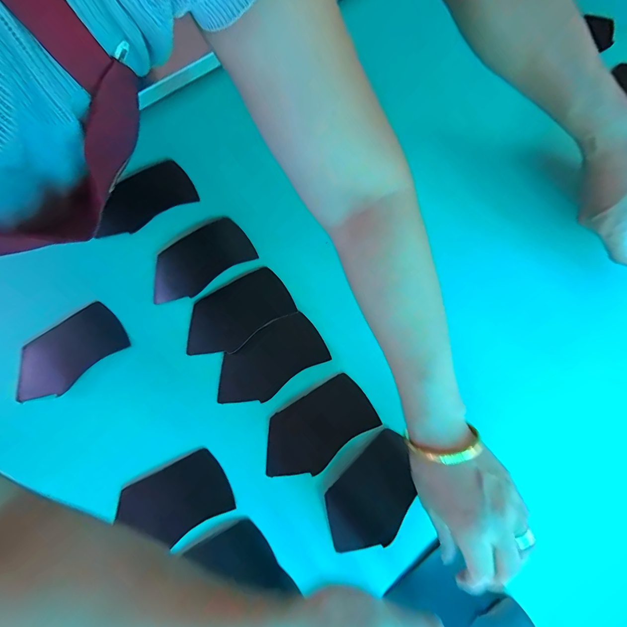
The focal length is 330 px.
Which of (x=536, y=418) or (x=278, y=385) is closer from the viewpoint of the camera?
(x=278, y=385)

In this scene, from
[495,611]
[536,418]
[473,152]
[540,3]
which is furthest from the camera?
[536,418]

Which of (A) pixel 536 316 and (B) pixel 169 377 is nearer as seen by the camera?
(B) pixel 169 377

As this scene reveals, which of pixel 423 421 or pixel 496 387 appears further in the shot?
pixel 496 387

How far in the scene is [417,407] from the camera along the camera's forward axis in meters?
0.282

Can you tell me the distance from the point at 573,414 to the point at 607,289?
22.5 centimetres

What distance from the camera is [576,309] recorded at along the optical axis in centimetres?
53.7

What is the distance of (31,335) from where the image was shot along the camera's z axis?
39.1cm

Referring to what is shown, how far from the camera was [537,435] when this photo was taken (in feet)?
1.979

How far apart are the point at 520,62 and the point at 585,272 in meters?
0.350

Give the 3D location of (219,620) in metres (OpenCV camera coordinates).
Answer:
(-0.060, 0.197, 0.214)

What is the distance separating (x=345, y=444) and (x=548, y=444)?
0.458m

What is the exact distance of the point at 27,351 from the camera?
0.385 metres

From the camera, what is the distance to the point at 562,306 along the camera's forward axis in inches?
21.91

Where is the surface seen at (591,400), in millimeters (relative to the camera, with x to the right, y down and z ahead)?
(457, 143, 548)

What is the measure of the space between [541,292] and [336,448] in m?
0.471

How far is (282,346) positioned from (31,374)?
29.0 cm

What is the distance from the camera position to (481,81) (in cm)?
47.2

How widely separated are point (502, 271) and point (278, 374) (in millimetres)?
485

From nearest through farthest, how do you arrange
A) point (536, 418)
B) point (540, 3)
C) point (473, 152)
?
1. point (540, 3)
2. point (473, 152)
3. point (536, 418)

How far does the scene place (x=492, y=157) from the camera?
526 mm

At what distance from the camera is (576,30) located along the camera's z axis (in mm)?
284

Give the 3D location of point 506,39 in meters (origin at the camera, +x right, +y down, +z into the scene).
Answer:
(0.168, -0.239, 0.290)
